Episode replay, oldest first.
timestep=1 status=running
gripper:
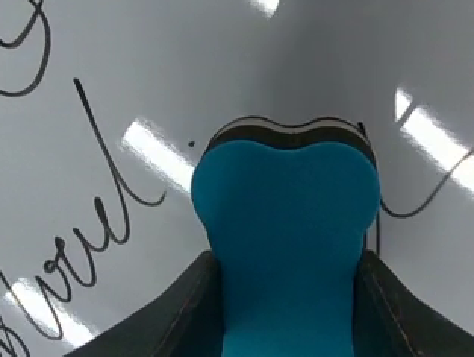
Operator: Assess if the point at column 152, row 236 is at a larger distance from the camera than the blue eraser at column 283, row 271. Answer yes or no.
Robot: Yes.
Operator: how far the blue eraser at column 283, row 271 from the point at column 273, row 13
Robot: ~6.9 cm.
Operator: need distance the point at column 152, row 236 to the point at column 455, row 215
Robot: ~9.1 cm.
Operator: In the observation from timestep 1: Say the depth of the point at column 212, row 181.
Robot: ~12.6 cm.
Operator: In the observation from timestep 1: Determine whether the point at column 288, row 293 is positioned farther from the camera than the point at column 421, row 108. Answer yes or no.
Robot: No.
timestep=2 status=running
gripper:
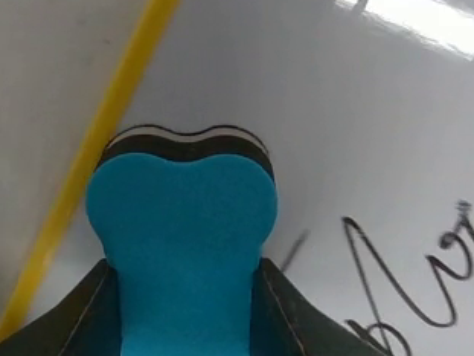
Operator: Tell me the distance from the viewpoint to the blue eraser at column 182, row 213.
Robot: ~12.5 cm.
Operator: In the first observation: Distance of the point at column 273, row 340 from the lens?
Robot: ~14.1 cm.
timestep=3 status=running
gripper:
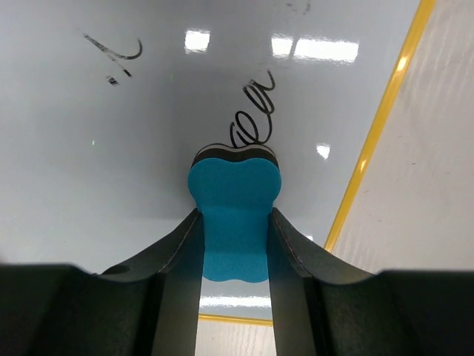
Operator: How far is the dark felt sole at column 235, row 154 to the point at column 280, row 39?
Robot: ~5.1 cm.
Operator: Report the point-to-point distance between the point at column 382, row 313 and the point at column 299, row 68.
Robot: ~11.0 cm.
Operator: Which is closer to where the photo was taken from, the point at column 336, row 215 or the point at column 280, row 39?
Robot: The point at column 280, row 39.
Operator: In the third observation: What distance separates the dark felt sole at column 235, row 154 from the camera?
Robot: ~12.9 cm.
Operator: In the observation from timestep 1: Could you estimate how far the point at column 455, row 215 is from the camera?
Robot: ~16.9 cm.
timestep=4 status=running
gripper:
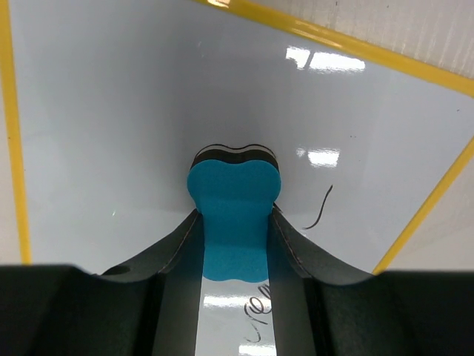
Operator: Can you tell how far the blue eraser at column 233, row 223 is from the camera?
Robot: ~13.2 cm.
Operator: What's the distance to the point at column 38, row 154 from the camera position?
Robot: ~14.5 cm.
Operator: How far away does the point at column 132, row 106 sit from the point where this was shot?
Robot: ~13.2 cm.
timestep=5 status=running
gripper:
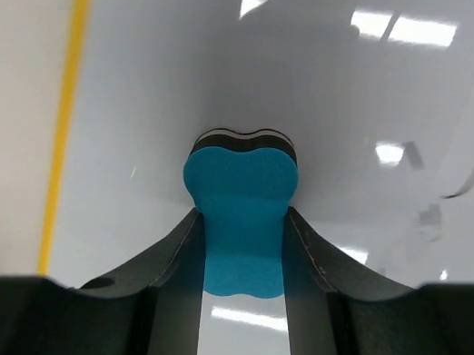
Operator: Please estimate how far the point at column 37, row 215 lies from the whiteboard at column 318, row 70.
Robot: ~15.3 cm.
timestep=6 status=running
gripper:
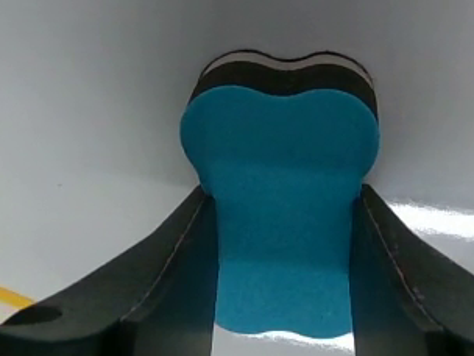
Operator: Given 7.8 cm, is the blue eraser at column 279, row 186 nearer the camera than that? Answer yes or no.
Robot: No.
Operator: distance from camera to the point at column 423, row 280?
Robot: ~8.8 cm.
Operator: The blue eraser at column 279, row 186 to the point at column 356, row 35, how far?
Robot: ~3.7 cm.
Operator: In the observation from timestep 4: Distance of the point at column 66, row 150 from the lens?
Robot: ~14.4 cm.
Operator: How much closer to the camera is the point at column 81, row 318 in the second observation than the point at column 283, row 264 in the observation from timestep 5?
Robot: 3.3 cm.
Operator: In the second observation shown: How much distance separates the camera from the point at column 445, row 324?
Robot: ~16.5 cm.
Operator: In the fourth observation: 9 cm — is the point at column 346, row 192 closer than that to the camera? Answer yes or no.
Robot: No.
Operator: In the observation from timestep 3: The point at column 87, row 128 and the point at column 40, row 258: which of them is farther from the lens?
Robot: The point at column 40, row 258.
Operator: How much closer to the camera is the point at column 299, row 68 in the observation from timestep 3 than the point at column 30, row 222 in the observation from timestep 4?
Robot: 4.2 cm.
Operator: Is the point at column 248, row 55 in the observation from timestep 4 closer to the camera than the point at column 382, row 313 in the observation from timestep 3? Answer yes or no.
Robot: No.
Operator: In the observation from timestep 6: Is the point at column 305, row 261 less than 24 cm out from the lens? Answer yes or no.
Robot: Yes.
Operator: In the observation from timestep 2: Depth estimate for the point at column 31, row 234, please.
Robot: ~15.1 cm.
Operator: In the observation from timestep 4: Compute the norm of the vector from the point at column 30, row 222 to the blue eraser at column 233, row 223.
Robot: ~12.4 cm.
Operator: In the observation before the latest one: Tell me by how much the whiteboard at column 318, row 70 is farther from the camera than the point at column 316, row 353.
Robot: ~5.2 cm.
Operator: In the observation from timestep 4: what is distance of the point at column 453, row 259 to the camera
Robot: ~17.4 cm.
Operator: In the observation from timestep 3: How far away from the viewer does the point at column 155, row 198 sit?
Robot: ~15.4 cm.
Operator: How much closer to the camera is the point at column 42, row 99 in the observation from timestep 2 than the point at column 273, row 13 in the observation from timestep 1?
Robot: 2.1 cm.
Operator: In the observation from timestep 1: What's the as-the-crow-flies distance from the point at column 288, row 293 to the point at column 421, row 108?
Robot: ~6.6 cm.
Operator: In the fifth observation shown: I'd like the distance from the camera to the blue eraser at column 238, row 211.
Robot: ~13.0 cm.
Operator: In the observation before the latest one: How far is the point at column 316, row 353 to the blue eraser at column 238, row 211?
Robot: ~6.3 cm.
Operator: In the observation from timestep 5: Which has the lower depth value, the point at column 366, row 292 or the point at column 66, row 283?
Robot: The point at column 366, row 292.
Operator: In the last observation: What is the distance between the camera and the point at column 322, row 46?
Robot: ~13.3 cm.
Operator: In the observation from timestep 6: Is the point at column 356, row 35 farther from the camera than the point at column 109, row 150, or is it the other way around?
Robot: The point at column 109, row 150.
